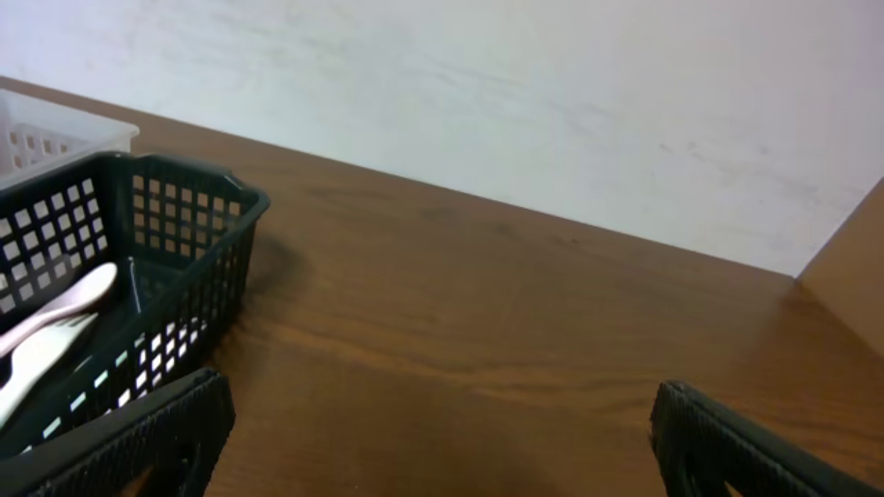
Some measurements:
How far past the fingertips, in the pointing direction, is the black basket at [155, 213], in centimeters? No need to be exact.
24cm
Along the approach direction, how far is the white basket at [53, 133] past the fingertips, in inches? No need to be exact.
11in
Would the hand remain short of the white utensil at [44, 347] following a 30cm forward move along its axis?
no
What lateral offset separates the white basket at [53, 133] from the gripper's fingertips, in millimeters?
left: 300mm
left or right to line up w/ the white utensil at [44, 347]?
left
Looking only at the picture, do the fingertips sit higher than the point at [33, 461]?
yes
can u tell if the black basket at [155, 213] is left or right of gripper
left
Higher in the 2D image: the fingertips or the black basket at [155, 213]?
the black basket at [155, 213]
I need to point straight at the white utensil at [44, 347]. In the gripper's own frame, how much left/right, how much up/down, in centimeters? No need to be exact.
left: 23cm, then down: 9cm
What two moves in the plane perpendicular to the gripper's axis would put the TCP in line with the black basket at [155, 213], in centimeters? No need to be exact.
left: 21cm, then down: 4cm
